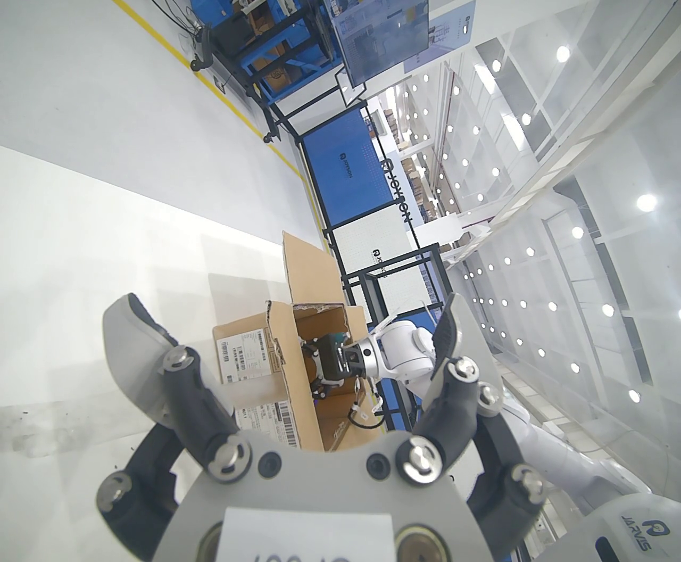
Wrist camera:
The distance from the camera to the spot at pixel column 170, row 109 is 1.5 metres.
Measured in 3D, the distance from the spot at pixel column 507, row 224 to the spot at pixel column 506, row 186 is 1.2 metres.
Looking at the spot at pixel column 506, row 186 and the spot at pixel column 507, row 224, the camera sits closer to the spot at pixel column 506, row 186.
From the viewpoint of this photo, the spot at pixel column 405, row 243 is 3.3 metres away.
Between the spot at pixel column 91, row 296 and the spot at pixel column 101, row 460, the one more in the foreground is the spot at pixel column 101, row 460.
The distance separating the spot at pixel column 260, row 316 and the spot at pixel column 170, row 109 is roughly 1.8 metres.
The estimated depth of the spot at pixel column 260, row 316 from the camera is 0.4 metres.
